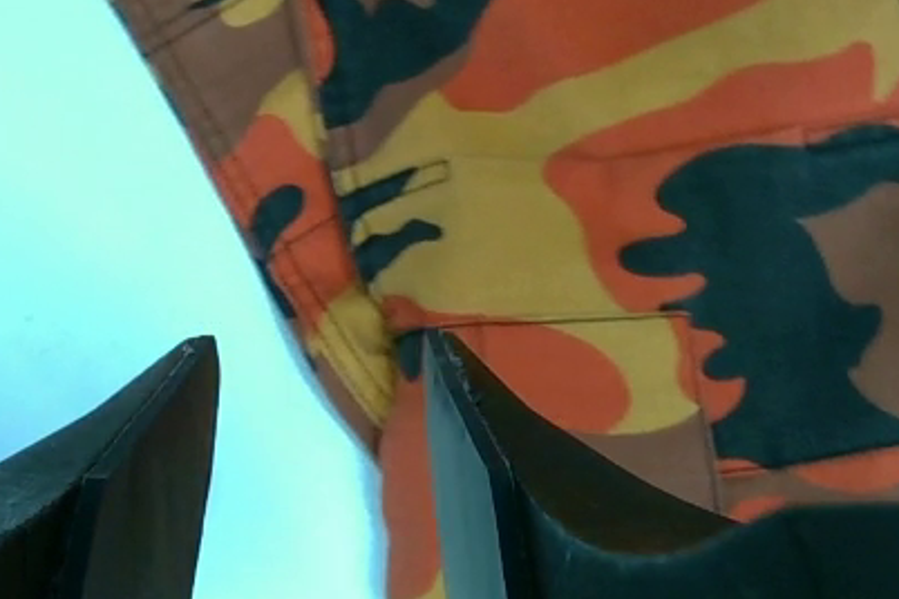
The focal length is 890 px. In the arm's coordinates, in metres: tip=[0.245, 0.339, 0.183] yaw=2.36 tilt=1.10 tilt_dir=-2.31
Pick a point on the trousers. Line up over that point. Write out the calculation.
Trousers: pixel (638, 99)
Spot straight below the gripper: (378, 395)
Error right in the image ≈ 0.089 m
Error up in the image ≈ 0.094 m
Image right, in the arm's axes = (cos(yaw), sin(yaw)) = (cos(2.36), sin(2.36)) = (-0.710, 0.704)
Image up, in the arm's axes = (-sin(yaw), cos(yaw)) = (-0.704, -0.710)
Move = error right × image right + error up × image up = 0.089 × (-0.710, 0.704) + 0.094 × (-0.704, -0.710) = (-0.129, -0.004) m
Target = tip + move = (0.245, 0.339) + (-0.129, -0.004) = (0.116, 0.335) m
Length of the move = √((-0.129)² + (-0.004)²) = 0.129 m
Already lined up (within 0.02 m)? 0.129 ≥ 0.02, so no
